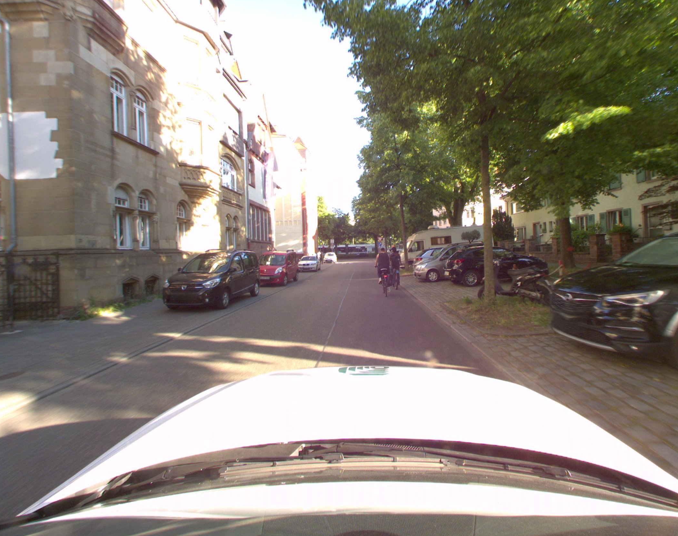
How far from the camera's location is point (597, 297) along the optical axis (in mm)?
3703

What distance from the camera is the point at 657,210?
1326 cm

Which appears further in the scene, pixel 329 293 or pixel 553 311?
pixel 329 293

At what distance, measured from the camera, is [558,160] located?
601 cm

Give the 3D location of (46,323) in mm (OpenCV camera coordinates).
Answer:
(-7351, 1341, 8534)

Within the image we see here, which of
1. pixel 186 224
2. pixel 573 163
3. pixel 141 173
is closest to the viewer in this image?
pixel 573 163

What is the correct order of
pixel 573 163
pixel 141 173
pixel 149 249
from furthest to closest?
pixel 149 249
pixel 141 173
pixel 573 163

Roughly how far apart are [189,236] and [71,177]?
579cm

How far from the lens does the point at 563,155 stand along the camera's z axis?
19.6 ft

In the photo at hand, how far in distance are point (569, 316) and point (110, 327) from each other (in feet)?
30.3

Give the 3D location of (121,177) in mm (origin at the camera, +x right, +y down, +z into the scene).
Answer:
(-6896, -2881, 10313)

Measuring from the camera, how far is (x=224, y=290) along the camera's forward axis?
978cm

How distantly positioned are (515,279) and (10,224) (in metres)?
13.0

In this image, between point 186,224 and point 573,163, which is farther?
point 186,224

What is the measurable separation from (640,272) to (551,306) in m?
1.11

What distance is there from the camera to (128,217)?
429 inches

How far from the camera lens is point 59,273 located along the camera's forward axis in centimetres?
861

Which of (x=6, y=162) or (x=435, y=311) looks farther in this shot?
(x=6, y=162)

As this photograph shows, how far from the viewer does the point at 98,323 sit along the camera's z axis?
837 cm

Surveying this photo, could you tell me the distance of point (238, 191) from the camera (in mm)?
20485

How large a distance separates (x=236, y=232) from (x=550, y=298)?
61.0ft

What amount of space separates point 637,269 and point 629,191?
65.2ft

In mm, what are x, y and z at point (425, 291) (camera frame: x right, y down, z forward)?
(3302, 854, 11734)
